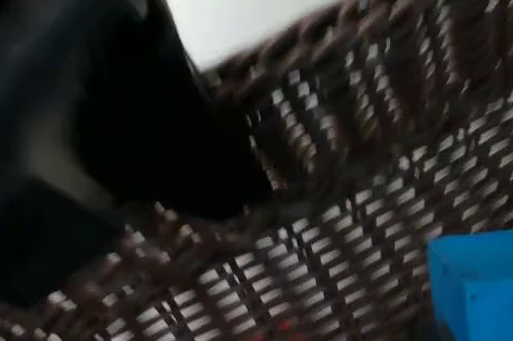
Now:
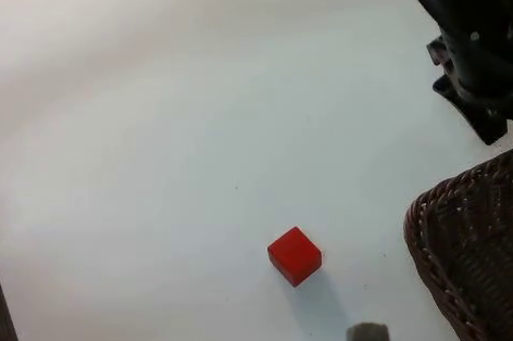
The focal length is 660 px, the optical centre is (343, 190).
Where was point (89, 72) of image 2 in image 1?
out of view
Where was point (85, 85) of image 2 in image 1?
out of view
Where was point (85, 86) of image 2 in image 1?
out of view
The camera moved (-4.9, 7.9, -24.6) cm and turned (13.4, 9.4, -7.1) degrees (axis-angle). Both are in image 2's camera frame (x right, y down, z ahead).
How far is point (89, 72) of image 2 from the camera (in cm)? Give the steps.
Same point in image 1: out of view, so can't triangulate
Estimated depth ≈ 59.6 cm
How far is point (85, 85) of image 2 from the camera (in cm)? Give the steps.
Same point in image 1: out of view, so can't triangulate
Estimated depth ≈ 58.8 cm
